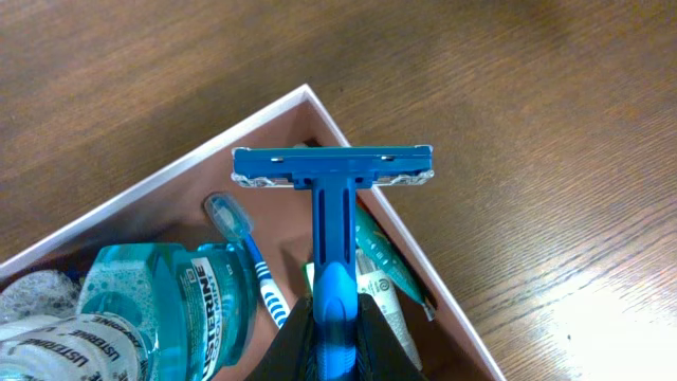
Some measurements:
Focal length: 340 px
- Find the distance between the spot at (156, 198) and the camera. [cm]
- 19.1 cm.
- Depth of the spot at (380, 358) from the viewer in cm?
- 6.1 cm.
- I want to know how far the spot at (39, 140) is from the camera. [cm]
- 26.7 cm.
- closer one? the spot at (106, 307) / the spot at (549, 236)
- The spot at (106, 307).
